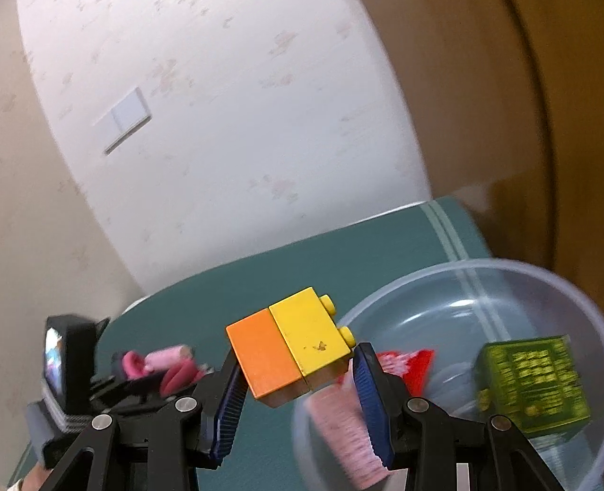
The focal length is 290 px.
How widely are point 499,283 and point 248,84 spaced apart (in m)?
0.549

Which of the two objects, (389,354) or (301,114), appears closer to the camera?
(389,354)

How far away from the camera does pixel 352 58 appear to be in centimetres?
48.2

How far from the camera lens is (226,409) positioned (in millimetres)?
74

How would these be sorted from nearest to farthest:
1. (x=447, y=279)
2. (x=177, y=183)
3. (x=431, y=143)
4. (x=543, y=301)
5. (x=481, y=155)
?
(x=543, y=301) < (x=447, y=279) < (x=481, y=155) < (x=431, y=143) < (x=177, y=183)

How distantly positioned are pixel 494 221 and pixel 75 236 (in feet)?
2.861

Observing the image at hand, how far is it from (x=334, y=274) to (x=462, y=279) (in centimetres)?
14.1

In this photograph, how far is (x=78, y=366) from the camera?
14.1cm

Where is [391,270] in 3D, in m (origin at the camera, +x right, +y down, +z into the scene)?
(0.091, 0.024, 0.287)

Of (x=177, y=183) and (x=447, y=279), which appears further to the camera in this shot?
(x=177, y=183)

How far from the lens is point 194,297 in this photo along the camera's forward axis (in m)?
0.408

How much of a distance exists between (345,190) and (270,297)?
353 millimetres

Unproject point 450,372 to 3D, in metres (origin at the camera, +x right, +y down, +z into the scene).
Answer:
(0.110, 0.091, 0.181)

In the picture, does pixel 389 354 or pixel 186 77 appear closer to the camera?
pixel 389 354

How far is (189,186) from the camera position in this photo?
63.0 centimetres

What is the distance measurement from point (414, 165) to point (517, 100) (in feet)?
1.378

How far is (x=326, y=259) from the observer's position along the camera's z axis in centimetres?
34.2

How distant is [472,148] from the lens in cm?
28.7

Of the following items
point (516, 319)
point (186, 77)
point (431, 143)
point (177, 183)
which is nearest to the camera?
point (516, 319)

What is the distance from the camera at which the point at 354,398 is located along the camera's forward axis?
16.3 centimetres

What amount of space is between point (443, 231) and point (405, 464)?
0.272 meters

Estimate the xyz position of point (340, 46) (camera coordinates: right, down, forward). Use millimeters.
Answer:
(74, -393, 471)

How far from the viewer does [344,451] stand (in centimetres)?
13.7
